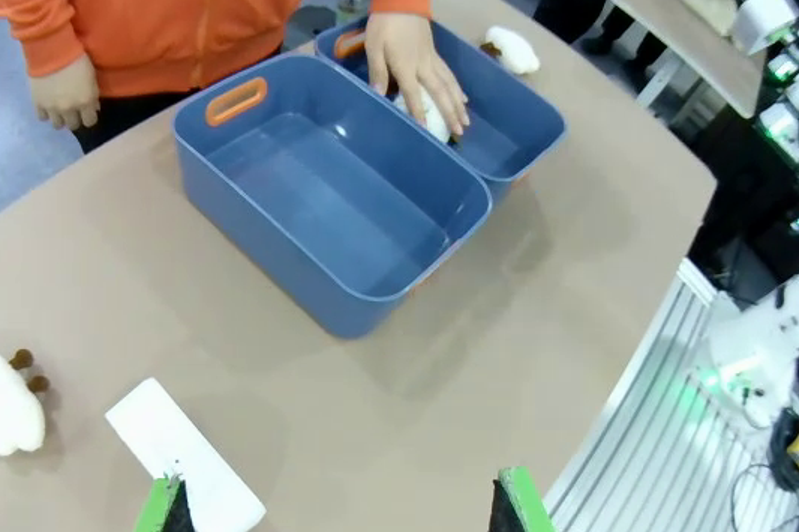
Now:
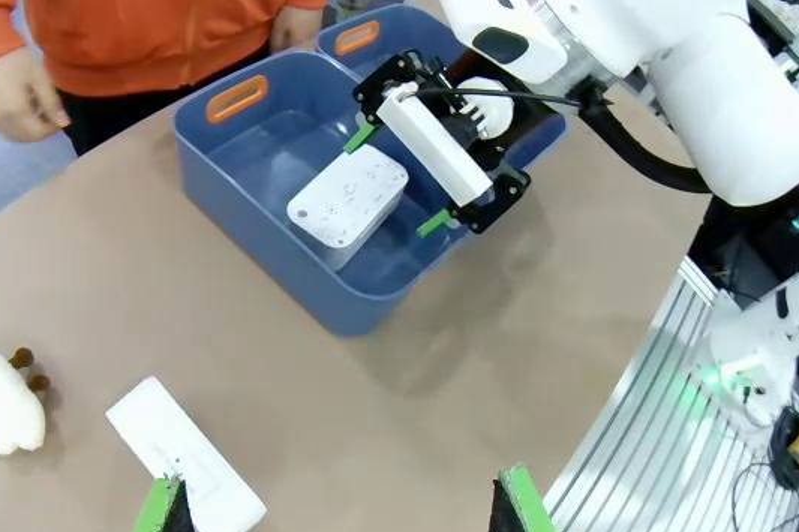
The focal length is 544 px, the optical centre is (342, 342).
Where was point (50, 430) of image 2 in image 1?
[49, 431]
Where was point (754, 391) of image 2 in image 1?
[753, 393]
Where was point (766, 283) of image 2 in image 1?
[765, 285]
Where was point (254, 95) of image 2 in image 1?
[253, 97]
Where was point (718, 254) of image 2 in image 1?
[717, 255]
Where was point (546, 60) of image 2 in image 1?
moved
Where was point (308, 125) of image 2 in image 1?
[307, 127]
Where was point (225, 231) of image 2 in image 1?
[225, 233]
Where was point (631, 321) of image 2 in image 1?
[631, 323]
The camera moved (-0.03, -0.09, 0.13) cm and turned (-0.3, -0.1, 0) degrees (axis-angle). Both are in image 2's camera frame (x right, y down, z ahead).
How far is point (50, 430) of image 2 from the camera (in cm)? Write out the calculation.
Same point in image 1: (49, 431)
Lens distortion: too large to triangulate
Estimated depth: about 41.8 cm
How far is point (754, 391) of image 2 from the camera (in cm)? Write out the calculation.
Same point in image 1: (753, 393)
Lens distortion: too large to triangulate
Estimated depth: about 74.0 cm
